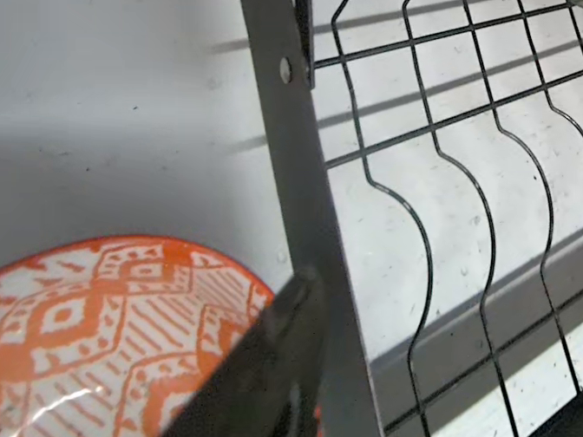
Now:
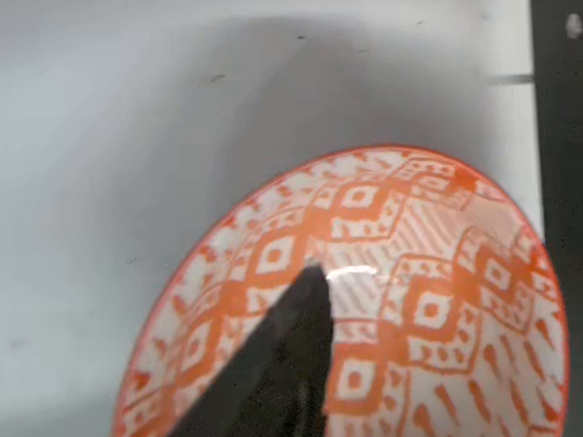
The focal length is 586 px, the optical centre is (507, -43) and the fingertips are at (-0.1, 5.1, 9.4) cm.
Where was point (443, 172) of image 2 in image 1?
[151, 255]
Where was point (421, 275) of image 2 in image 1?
[161, 378]
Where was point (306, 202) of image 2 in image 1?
out of view
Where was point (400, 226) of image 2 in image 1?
[126, 333]
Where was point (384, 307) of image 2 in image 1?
[119, 429]
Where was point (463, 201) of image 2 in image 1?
[186, 280]
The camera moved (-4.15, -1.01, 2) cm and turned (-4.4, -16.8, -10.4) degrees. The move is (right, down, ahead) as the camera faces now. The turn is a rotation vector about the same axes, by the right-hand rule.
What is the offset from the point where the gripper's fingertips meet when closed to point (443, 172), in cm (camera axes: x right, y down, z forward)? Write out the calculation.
Match in image 1: (151, 255)
Lens distortion: small
Corrected for the turn = (151, 255) rotated by (4.4, 16.8, 10.4) degrees = (326, 124)
Parallax in x = 326 − 443 = -117 px
Pixels from centre = 326 − 507 = -181 px
Depth = (focal length × move right − pixels from centre × move ahead) ÷ parallax = (586 × (-4.15) − (-181) × 2) ÷ (-117) = (-2431.9 − (-362)) ÷ (-117) = -2069.9 ÷ (-117) = 17.7 cm
Right of the camera ≈ -1.9 cm
Down from the camera ≈ 6.1 cm
Offset = (right, down, depth) − fingertips = (-1.9, 6.1, 17.7) − (-0.1, 5.1, 9.4) = (-1.8, 1.0, 8.3) cm
Is that point where the fingertips would close? no
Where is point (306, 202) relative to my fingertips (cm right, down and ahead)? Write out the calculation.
Match in image 1: out of view, so can't triangulate
Depth by eye ≈ 18.1 cm
Right of the camera ≈ -6.2 cm
Down from the camera ≈ 7.1 cm
Offset = (right, down, depth) − fingertips = (-6.2, 7.1, 18.1) − (-0.1, 5.1, 9.4) = (-6.1, 2.0, 8.7) cm
Is that point where the fingertips would close? no
